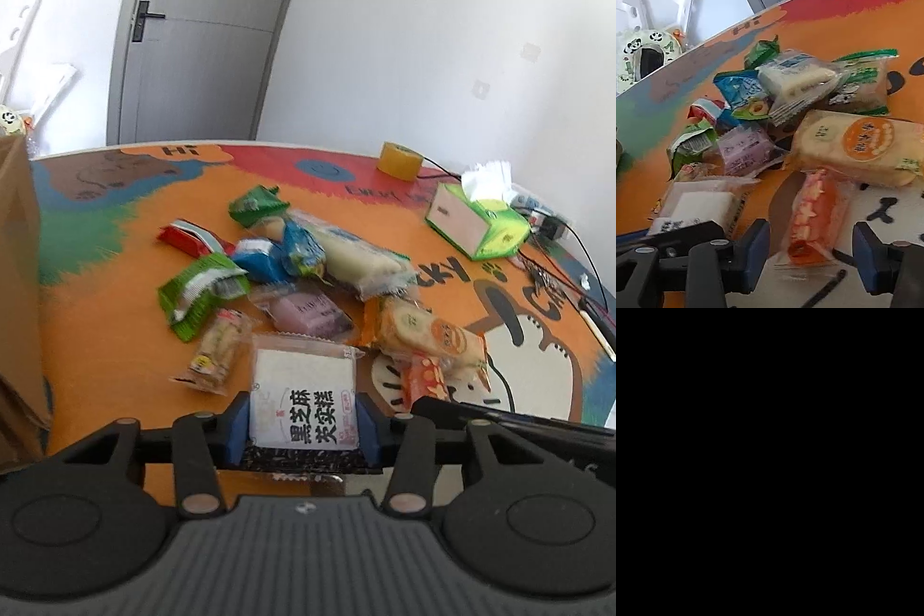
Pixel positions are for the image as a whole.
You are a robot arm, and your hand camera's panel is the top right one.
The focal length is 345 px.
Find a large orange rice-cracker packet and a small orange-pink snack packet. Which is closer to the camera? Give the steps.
Large orange rice-cracker packet: pixel (868, 146), depth ≈ 18.5 cm
Small orange-pink snack packet: pixel (815, 220), depth ≈ 16.2 cm
Compare the depths: 16.2 < 18.5
Closer to the camera: small orange-pink snack packet
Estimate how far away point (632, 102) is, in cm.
52.3
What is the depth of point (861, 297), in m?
0.149
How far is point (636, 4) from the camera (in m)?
1.602
